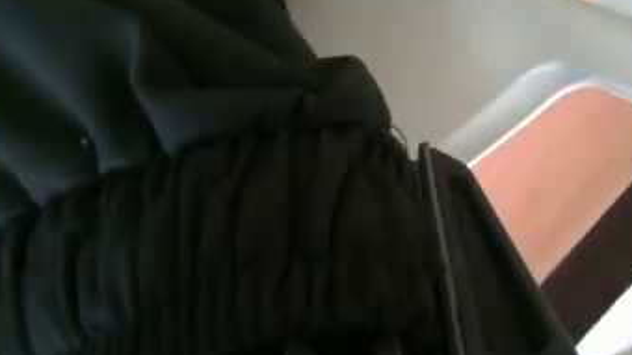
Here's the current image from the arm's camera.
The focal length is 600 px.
Could you check if the spot at column 456, row 106 is closer to the camera than 0.1 m?
no

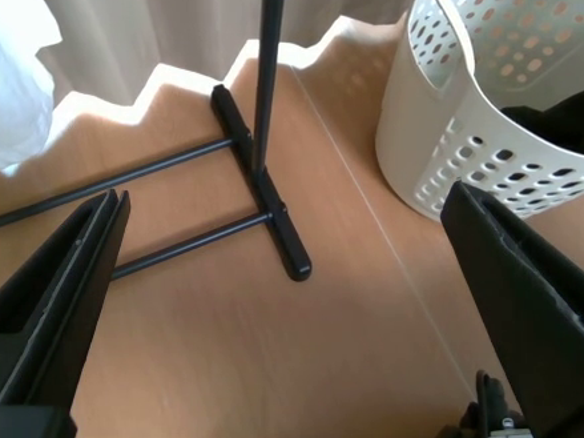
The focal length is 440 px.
Could you check if the spot at column 335, row 60 is closer to the camera than 0.5 m?
no

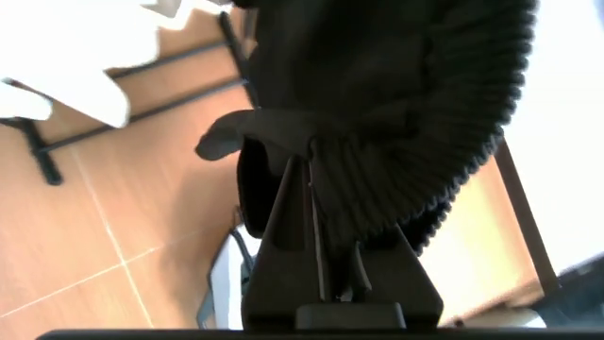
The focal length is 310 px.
Could you check if the spot at column 461, row 233 is closer to the camera than 0.6 m?
no

